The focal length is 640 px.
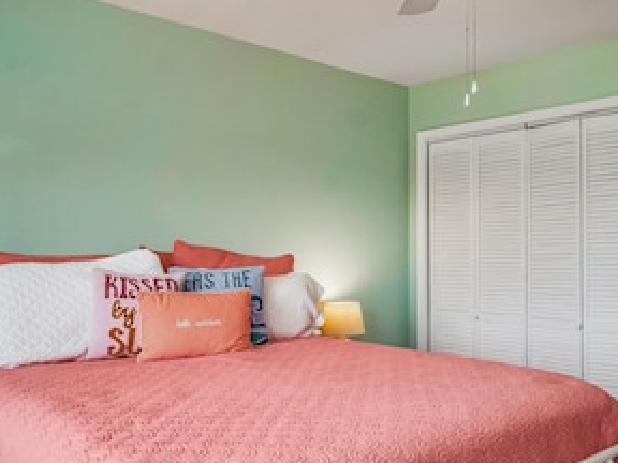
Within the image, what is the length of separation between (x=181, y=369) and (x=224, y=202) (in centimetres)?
139

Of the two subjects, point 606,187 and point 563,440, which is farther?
point 606,187

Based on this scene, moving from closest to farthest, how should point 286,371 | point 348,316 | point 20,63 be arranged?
point 286,371 < point 20,63 < point 348,316

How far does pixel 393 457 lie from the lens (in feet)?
4.38

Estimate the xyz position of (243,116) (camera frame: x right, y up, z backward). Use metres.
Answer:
(-0.33, 0.61, -3.61)

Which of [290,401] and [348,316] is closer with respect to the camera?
[290,401]

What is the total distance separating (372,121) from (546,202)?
49.5 inches

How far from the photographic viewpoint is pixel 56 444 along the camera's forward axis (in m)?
1.45

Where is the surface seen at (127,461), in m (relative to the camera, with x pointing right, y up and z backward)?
(-0.35, -0.46, -1.30)

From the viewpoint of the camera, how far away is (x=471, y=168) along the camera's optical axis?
3992mm

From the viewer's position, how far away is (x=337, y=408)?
5.54 ft

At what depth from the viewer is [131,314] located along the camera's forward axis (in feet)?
8.36

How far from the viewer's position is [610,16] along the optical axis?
9.72ft

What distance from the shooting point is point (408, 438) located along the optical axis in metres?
1.43

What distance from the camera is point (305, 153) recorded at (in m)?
3.86

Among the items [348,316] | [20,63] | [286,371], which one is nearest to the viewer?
[286,371]

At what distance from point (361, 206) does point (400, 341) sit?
0.95 meters

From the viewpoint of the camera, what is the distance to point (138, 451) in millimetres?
1358

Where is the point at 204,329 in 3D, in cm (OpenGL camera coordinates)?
(-39, -39, -256)

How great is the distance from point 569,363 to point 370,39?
206 cm

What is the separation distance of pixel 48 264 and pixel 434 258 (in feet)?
7.97

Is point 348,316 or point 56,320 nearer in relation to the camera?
point 56,320

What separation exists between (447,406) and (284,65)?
101 inches
